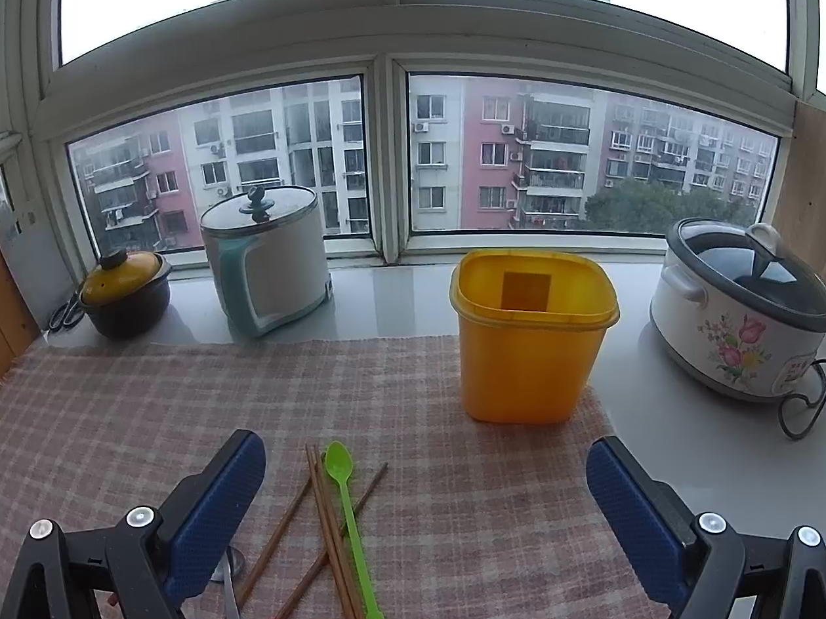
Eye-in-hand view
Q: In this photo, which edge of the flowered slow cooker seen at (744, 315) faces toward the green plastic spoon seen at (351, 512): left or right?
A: left
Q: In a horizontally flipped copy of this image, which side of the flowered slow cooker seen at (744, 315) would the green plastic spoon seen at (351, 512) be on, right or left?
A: right
